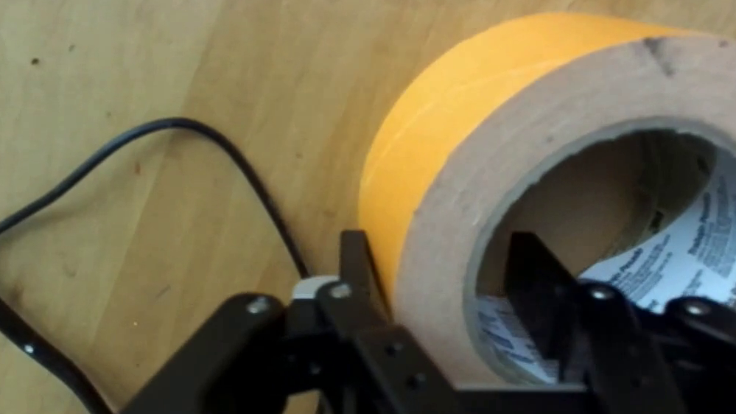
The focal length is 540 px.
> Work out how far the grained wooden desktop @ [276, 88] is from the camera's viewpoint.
Approx. 149 mm.
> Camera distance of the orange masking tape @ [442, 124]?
Approx. 126 mm.
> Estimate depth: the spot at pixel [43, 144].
Approx. 143 mm.
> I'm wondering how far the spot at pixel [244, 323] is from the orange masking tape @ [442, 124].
Approx. 63 mm.
